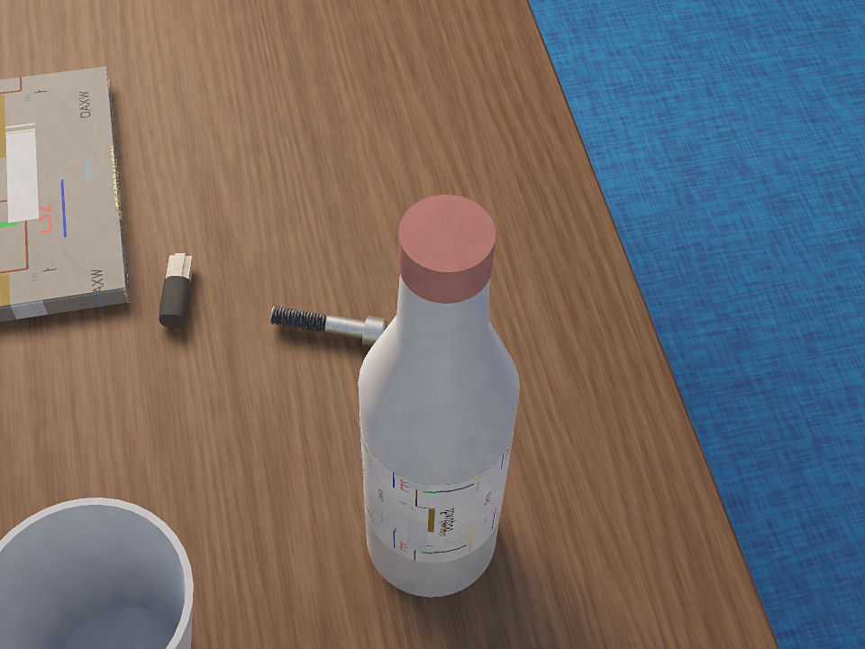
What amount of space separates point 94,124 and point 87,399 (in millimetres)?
170

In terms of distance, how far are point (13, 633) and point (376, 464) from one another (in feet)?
0.533

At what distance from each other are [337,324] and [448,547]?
15.3 cm

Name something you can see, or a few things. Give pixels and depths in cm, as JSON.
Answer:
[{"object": "plug", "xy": [176, 291], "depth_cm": 63.6}, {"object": "bolt", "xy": [331, 324], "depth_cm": 62.9}]

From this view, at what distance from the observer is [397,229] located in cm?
67.7

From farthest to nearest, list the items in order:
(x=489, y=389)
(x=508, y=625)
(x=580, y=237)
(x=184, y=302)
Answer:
(x=580, y=237) > (x=184, y=302) > (x=508, y=625) > (x=489, y=389)

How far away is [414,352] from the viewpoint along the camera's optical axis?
0.423m

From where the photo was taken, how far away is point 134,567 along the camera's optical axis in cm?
52.8

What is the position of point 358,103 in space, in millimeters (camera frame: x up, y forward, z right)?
(128, 727, -43)

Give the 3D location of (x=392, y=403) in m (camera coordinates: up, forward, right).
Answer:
(-0.028, 0.442, -0.014)

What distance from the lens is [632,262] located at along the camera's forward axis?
5.650ft

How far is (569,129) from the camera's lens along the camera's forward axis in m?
0.719

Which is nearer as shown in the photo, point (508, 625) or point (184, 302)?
point (508, 625)

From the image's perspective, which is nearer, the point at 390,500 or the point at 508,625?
the point at 390,500

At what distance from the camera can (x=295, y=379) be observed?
24.60 inches

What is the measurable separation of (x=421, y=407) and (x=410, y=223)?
7.7 cm

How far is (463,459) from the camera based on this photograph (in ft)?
1.488

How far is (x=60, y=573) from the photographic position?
520mm
